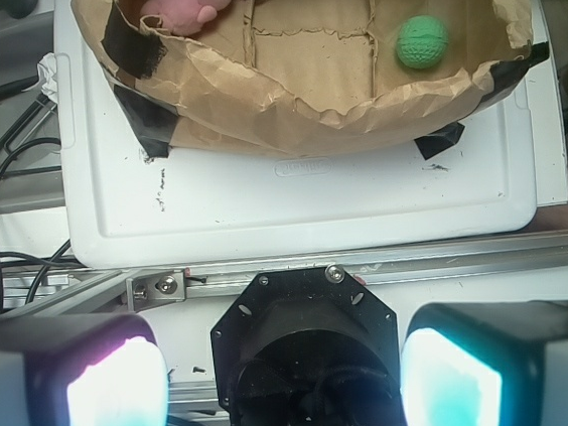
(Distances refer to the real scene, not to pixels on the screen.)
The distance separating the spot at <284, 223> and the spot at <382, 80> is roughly 6 in.
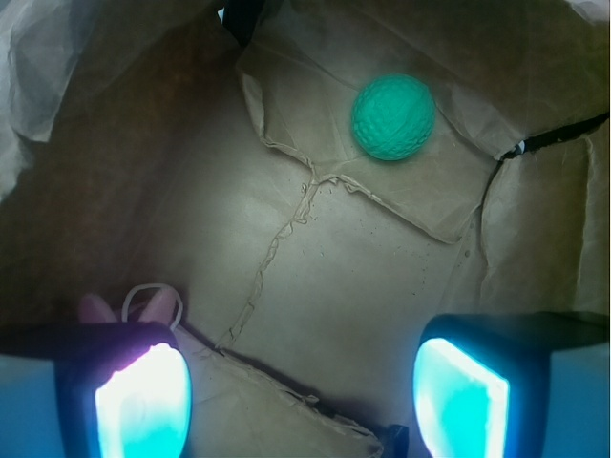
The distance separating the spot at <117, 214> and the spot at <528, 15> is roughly 8 in.
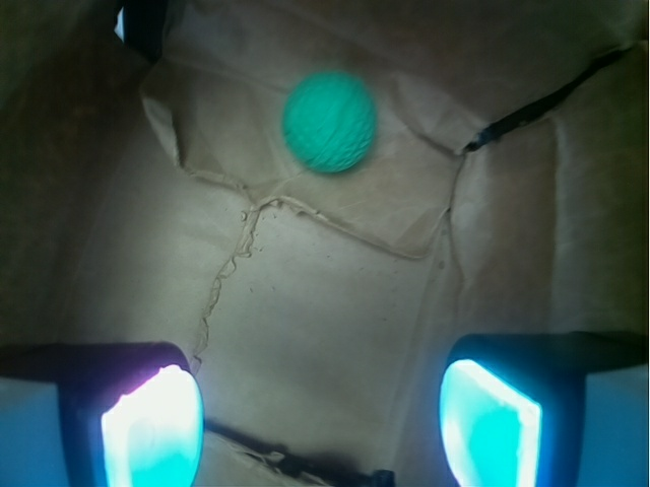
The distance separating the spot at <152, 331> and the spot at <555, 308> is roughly 6 in.
